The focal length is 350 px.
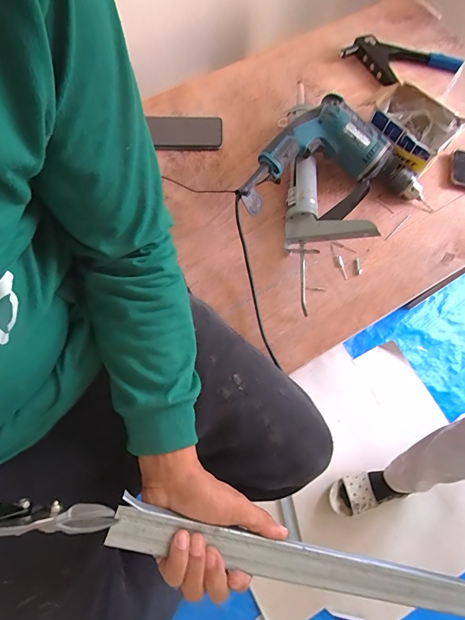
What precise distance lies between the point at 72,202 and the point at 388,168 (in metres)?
0.52

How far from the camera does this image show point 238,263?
0.58 metres

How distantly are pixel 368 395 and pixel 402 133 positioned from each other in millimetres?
863

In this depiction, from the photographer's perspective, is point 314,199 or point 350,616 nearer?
point 314,199

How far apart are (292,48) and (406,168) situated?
0.42 meters

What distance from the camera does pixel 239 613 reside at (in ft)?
3.30

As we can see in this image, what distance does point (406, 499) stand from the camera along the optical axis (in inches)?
41.48

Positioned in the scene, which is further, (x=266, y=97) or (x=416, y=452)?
(x=416, y=452)

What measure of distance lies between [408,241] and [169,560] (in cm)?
56.9

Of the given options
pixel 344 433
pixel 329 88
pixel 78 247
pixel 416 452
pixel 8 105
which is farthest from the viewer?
pixel 344 433

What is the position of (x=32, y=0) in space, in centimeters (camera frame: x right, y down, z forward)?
(-9.4, -14.6, 16.6)

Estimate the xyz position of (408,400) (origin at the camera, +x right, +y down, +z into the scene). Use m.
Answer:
(0.584, 0.300, 1.172)

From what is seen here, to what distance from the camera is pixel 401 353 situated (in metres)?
1.21

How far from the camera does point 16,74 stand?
18.1cm

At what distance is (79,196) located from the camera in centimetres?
28.3

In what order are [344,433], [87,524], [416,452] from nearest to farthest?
[87,524] → [416,452] → [344,433]

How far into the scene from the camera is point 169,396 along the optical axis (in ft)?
1.18

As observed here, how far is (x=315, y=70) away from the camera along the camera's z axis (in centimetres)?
72.7

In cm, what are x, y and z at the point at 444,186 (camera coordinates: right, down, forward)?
(37.7, -21.9, 62.9)

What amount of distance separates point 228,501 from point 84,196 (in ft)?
1.02

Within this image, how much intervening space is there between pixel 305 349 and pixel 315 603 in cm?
88.7

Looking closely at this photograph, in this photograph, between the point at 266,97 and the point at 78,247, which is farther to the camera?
the point at 266,97

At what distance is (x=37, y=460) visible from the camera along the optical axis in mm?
377
